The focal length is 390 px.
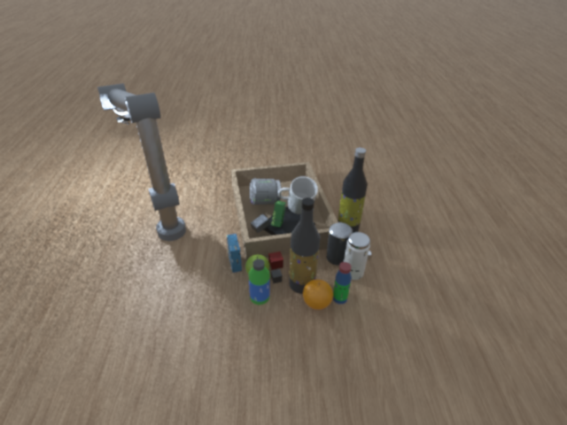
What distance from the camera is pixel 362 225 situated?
1.326m

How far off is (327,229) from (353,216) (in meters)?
0.107

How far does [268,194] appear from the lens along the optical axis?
1309 mm

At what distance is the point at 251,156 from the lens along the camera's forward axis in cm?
166.4

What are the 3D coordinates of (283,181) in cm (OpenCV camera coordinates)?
(0.2, -12.0, 151.4)

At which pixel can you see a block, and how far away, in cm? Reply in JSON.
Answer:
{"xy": [260, 223], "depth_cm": 124.5}

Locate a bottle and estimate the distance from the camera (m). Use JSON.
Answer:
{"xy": [353, 193], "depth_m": 1.177}

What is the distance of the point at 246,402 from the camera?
0.856m

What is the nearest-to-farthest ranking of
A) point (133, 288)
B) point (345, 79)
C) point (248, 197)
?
point (133, 288)
point (248, 197)
point (345, 79)

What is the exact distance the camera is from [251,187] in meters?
1.348

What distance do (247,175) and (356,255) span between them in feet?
1.900

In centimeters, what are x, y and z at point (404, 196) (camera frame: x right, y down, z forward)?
(45.6, -6.2, 146.1)

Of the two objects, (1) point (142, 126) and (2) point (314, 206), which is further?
(2) point (314, 206)

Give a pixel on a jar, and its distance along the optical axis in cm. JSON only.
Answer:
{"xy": [264, 191], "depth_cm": 130.3}

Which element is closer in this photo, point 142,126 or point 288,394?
point 288,394

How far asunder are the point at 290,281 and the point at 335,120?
1.097 meters

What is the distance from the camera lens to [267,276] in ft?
3.310

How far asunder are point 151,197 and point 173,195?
0.061 metres

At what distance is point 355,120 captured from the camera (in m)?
1.946

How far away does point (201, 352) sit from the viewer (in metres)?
0.947
